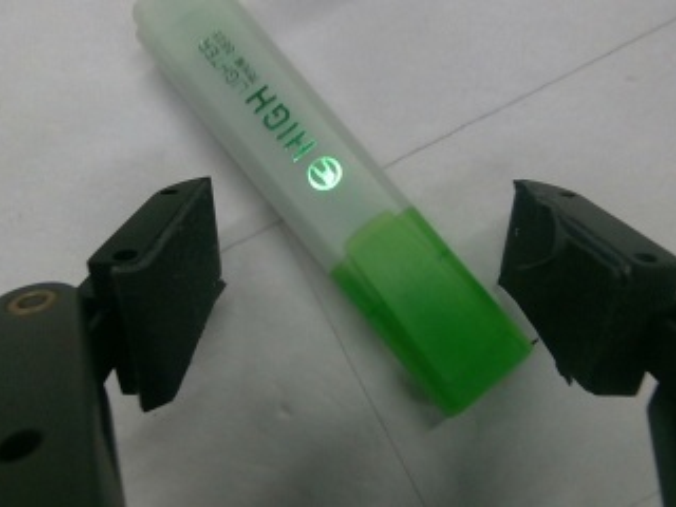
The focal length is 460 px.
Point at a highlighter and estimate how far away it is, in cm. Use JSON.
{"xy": [349, 222], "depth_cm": 9.7}
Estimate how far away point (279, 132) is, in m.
0.100
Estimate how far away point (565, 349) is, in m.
0.085
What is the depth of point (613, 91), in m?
0.113
